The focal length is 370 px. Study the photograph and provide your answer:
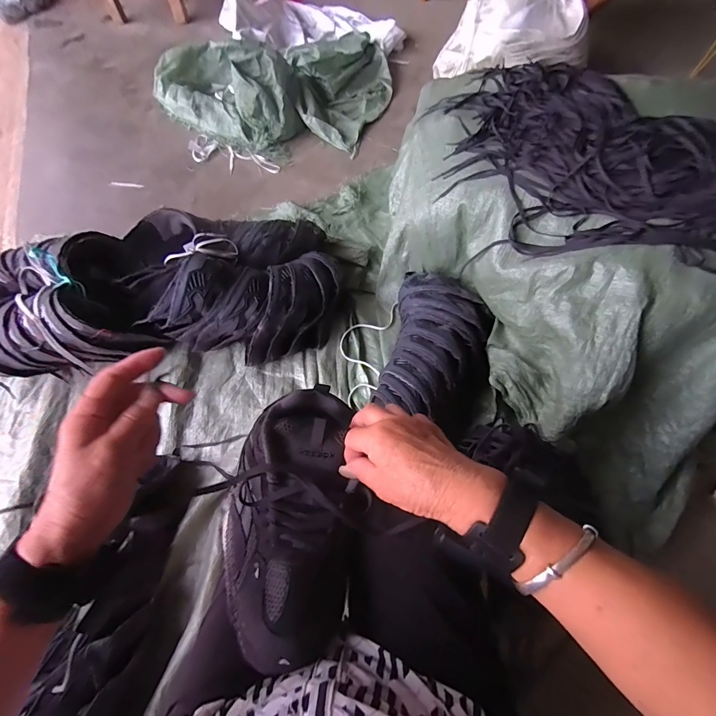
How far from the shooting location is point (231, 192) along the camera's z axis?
1.15 meters

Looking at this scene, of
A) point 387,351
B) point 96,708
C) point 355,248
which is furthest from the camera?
point 355,248

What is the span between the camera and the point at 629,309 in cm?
57.0

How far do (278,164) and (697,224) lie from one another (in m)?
1.08

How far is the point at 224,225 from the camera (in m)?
0.89

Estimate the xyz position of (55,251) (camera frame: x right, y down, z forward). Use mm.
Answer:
(-642, -226, 788)

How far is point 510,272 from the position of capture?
68.4cm

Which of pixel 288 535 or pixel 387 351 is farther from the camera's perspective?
pixel 387 351

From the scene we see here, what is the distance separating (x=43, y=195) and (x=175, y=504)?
3.863 ft

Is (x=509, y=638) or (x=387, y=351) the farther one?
(x=387, y=351)

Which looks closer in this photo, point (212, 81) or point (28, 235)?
point (28, 235)

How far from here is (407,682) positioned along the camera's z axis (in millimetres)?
317

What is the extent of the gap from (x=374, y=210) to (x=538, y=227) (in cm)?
53.9

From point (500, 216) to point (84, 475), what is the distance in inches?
28.37

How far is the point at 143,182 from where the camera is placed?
117.4 cm

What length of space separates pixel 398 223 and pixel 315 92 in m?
0.76

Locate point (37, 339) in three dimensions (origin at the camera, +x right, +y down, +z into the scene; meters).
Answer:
(-0.615, -0.035, 0.712)

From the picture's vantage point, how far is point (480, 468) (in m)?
0.28

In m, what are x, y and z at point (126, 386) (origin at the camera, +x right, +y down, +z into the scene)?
(-0.192, 0.024, 0.307)

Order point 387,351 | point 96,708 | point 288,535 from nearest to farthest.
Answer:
1. point 288,535
2. point 96,708
3. point 387,351

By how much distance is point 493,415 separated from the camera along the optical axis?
77.6 centimetres

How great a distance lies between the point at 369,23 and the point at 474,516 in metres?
1.88

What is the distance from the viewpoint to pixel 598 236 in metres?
0.61
